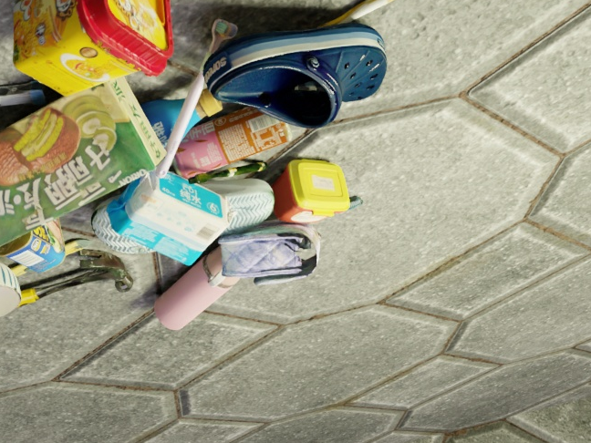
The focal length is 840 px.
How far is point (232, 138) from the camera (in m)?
0.992
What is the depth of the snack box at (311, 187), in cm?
116.5
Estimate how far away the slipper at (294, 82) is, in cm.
90.0
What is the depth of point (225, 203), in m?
1.068
